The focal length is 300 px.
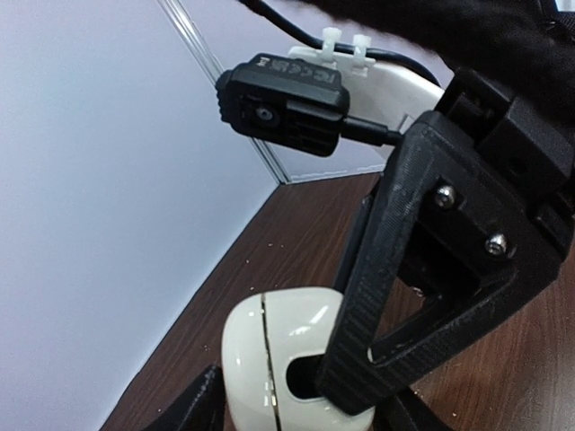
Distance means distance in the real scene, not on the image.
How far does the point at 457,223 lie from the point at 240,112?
0.304 ft

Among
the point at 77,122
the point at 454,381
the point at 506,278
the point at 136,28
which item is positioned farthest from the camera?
the point at 136,28

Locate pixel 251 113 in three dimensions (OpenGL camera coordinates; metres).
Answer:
(-0.018, 0.045, -0.117)

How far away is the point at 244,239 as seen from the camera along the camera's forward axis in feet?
2.291

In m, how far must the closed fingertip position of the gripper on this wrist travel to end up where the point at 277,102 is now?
0.100

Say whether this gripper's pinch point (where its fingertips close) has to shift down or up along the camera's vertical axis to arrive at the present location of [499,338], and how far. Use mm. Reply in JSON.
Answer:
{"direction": "down", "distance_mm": 69}

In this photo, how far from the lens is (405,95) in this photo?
0.336 feet

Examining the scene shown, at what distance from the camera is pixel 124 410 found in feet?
1.445

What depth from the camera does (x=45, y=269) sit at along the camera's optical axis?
1.378 feet

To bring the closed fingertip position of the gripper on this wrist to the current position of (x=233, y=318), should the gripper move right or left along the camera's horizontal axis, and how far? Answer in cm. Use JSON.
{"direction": "left", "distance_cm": 1.9}

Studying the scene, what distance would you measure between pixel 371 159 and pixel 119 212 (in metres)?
0.558

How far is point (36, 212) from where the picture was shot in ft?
1.354

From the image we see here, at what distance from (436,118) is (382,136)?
3.4 centimetres

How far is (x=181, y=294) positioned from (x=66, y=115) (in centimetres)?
45.9

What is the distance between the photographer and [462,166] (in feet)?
0.242

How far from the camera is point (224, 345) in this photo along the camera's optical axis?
3.19 inches

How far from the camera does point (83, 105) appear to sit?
1.563 ft

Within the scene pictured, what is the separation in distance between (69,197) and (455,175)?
61.4 centimetres

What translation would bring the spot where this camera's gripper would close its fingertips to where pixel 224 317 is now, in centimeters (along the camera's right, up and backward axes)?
(-12.9, -11.5, -42.6)

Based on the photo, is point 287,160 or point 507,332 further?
point 287,160

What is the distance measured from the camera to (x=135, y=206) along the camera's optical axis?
56.6cm

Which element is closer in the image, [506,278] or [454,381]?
[506,278]

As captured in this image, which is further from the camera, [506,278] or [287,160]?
[287,160]

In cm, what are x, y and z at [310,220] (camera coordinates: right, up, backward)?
(3.2, 0.9, -61.8)

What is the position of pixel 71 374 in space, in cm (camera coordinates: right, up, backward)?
(-43.4, -29.1, -42.6)

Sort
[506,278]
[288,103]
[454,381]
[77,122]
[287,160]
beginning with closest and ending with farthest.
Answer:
[506,278]
[288,103]
[454,381]
[77,122]
[287,160]
